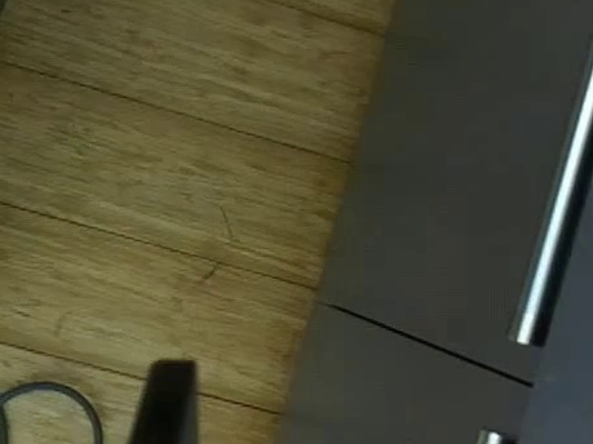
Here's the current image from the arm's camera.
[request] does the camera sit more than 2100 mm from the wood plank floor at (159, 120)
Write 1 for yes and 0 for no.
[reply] 0
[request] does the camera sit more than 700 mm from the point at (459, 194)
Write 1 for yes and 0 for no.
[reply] 0
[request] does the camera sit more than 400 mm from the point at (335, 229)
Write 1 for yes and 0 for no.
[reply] 1
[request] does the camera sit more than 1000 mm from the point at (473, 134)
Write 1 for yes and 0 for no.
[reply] 0
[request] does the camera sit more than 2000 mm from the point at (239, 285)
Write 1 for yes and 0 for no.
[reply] 0
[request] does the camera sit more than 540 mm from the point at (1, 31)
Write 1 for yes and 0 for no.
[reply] 1
